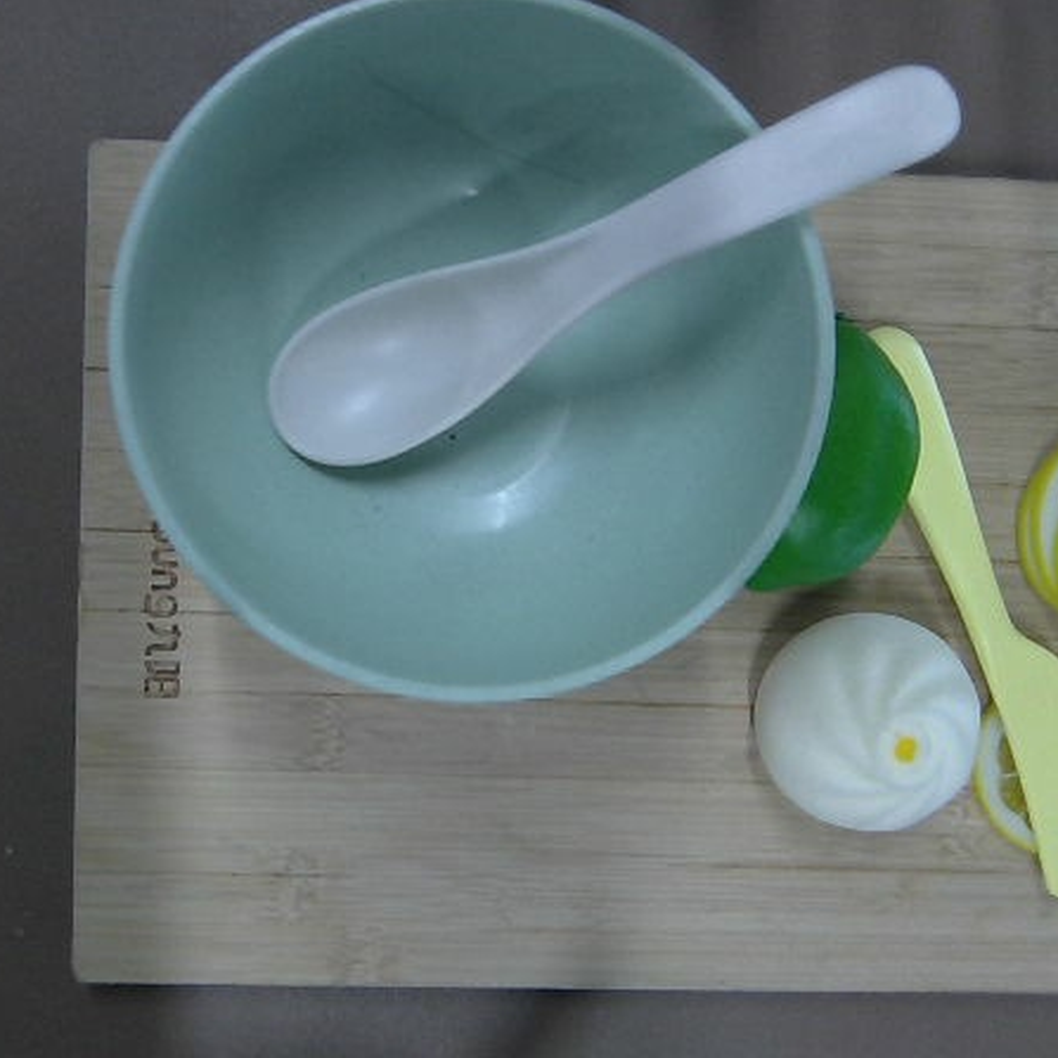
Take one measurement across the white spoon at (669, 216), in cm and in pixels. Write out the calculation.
True size ~ 14.7 cm
Endpoints: (277, 428), (936, 73)
Size in pixels = sqrt((936 - 277)**2 + (428 - 73)**2) = 749 px
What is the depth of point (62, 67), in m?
0.315
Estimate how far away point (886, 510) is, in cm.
26.9
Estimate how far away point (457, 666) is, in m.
0.207
